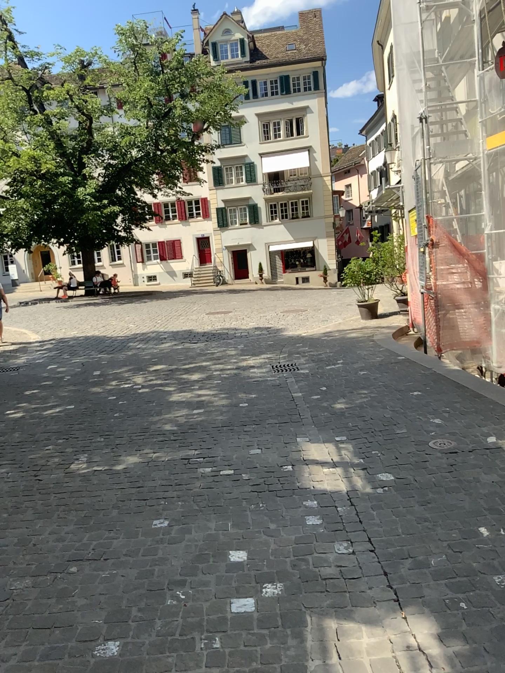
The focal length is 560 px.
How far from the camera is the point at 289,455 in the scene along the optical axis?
4.24 m

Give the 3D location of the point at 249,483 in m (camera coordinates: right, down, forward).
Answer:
(-0.02, 1.00, 3.75)

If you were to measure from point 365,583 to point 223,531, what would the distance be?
0.89 m

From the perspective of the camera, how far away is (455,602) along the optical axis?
7.66 ft

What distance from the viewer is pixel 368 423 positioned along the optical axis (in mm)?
4762

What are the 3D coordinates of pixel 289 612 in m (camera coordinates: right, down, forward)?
(0.15, 1.16, 2.35)

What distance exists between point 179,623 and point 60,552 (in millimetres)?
986

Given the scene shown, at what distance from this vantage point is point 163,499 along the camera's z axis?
3582mm

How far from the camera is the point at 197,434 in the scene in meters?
4.88

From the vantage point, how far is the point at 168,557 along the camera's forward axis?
2.87m

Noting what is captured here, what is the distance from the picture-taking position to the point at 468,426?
4418mm

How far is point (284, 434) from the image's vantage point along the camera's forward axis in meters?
4.73

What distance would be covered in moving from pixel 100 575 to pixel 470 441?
2.73 metres

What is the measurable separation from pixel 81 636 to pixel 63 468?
7.00 ft

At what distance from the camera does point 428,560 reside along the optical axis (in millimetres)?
2648

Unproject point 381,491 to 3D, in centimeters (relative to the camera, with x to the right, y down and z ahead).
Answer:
(79, 97, 346)

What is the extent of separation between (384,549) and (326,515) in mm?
497
